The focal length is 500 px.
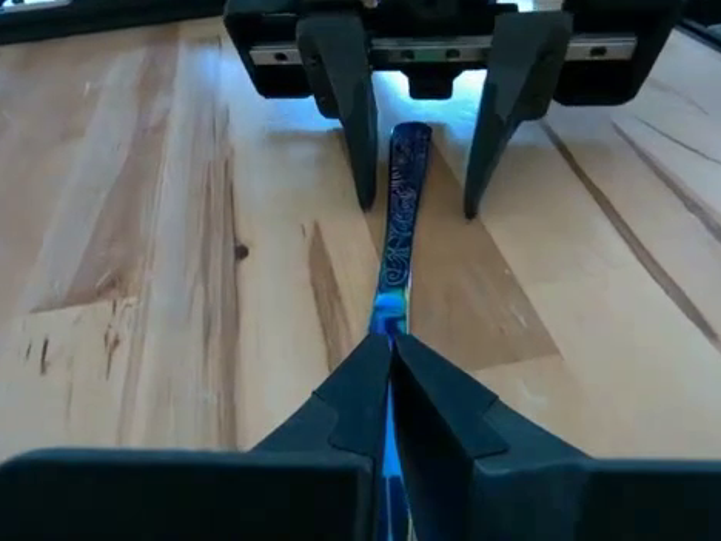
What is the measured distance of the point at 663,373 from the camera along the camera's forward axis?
14.5cm

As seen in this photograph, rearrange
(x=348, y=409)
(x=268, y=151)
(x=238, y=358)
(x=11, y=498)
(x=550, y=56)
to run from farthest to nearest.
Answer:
(x=268, y=151) → (x=550, y=56) → (x=238, y=358) → (x=348, y=409) → (x=11, y=498)

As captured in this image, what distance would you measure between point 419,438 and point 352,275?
0.104m

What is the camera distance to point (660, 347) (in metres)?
0.152

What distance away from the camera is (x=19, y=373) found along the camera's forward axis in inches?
6.06

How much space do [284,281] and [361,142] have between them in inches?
2.48

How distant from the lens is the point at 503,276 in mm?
176

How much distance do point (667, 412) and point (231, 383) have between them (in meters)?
0.123

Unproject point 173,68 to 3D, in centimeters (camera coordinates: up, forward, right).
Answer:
(13.6, 33.0, -12.6)

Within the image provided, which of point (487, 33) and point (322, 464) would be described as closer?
point (322, 464)

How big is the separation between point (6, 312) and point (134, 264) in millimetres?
47

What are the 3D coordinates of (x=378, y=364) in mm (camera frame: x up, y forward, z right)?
(-16, 87, 3)

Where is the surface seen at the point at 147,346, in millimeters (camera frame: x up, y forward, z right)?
(-25, 160, -70)

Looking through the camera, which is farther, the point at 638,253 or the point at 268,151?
the point at 268,151

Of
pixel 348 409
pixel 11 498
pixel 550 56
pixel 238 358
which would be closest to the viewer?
pixel 11 498

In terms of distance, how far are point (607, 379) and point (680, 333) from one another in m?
0.032

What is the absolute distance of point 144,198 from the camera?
0.222 meters

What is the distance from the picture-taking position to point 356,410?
6.9 centimetres

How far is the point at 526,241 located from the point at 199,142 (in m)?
0.169

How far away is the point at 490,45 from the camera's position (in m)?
0.209

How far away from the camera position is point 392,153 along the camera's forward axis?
0.733 feet

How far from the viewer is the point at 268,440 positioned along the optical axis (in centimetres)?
6.2
